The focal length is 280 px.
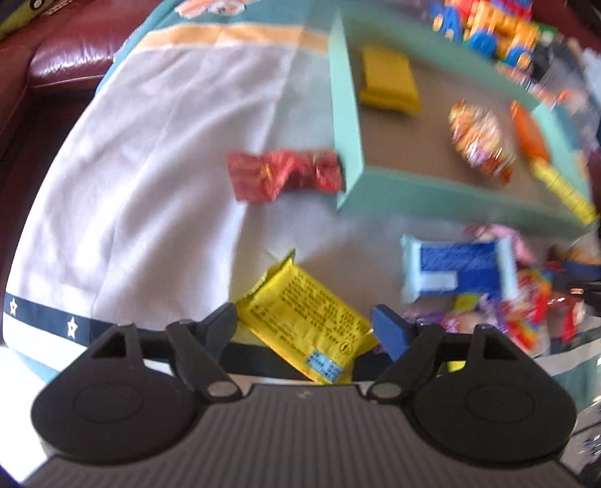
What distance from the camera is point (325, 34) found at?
294mm

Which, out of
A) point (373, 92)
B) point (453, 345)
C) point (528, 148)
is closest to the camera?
point (453, 345)

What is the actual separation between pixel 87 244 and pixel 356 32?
35.8 cm

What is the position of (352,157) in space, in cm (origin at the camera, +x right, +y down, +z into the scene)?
(3.3, -5.8, 18.5)

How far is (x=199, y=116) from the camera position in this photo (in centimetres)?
22.2

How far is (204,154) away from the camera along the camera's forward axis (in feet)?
0.688

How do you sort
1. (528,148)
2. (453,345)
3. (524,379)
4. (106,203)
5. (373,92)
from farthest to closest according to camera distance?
(528,148) > (373,92) > (106,203) > (453,345) > (524,379)

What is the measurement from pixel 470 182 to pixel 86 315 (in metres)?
0.368

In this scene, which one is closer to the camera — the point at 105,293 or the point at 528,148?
the point at 105,293

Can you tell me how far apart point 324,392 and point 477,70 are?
0.436 metres

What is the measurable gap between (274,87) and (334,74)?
0.210ft

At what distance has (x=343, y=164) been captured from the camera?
206 millimetres

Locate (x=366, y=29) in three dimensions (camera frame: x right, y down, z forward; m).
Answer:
(0.074, -0.255, 0.258)

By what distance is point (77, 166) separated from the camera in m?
0.192

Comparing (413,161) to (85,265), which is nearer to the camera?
(85,265)

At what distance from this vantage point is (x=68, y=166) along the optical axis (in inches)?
7.51

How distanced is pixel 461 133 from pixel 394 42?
0.150 m

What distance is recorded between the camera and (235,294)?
0.596ft

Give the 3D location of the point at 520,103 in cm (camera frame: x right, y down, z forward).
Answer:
(36.4, -23.1, 31.9)

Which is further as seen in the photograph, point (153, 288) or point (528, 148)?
point (528, 148)

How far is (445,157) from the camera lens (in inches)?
10.05

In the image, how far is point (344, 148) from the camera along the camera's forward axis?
0.673 ft

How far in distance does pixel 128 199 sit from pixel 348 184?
17.0 cm
